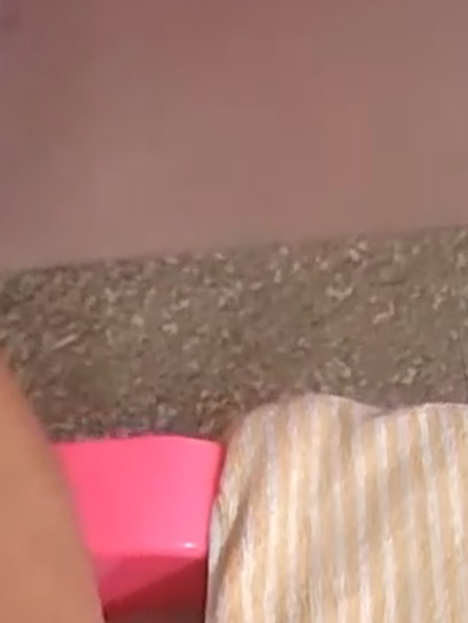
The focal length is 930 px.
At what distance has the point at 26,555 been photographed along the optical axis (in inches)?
11.06

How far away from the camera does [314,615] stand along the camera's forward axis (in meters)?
0.312

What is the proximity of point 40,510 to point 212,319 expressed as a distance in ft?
2.250

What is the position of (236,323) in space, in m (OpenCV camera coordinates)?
(0.003, 0.013, 0.972)

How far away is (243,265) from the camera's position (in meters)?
1.008

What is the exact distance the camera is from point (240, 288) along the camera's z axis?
1.011 m

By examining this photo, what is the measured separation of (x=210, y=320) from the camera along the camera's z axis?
0.974m

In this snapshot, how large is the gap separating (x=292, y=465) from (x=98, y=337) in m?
0.661

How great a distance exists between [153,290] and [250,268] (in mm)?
106

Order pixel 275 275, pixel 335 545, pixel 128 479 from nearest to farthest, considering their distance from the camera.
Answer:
pixel 335 545 < pixel 128 479 < pixel 275 275

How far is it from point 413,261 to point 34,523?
2.484ft

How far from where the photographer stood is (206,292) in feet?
3.336

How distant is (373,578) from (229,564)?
0.051m

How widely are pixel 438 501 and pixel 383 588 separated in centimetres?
3.9

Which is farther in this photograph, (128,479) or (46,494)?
(128,479)

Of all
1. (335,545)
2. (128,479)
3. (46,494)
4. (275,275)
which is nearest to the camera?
(46,494)

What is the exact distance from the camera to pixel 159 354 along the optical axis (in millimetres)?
977

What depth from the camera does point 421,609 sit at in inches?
12.24

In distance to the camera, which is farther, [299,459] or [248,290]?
[248,290]

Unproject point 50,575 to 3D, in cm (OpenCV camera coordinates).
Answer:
(-5.5, 7.8, 27.7)

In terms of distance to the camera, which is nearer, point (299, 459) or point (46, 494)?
point (46, 494)

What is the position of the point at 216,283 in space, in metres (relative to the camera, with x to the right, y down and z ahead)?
(-0.018, -0.028, 1.013)

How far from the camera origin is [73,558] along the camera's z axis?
282mm
